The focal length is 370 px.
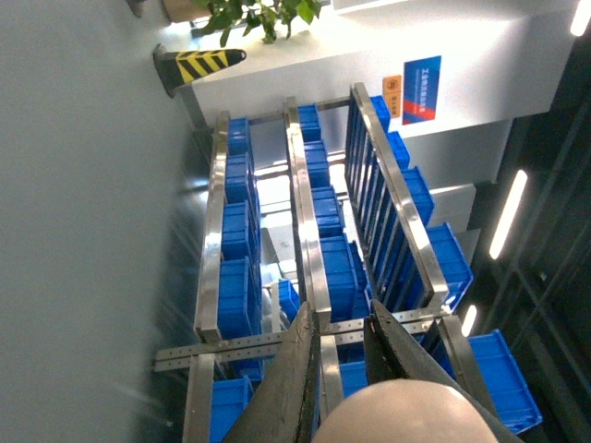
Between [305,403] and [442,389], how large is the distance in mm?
25

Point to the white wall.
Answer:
[446, 54]

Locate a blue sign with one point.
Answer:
(420, 89)

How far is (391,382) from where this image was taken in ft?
0.254

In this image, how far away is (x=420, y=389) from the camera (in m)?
0.066

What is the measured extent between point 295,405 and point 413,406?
0.069 ft

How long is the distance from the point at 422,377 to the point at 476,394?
1.640 m

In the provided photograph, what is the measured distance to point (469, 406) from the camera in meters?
0.065

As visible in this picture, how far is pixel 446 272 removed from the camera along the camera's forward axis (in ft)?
6.072

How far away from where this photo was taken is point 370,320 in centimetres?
9.0

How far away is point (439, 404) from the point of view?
6.2 cm

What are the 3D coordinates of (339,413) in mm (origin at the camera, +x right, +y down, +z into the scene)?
(7, 36, 71)

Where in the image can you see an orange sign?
(392, 88)

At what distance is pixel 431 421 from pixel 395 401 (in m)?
0.017

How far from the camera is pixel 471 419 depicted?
0.060 m

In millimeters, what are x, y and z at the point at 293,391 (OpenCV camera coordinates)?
(-2, 30, 67)

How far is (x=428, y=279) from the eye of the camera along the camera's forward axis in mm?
1786
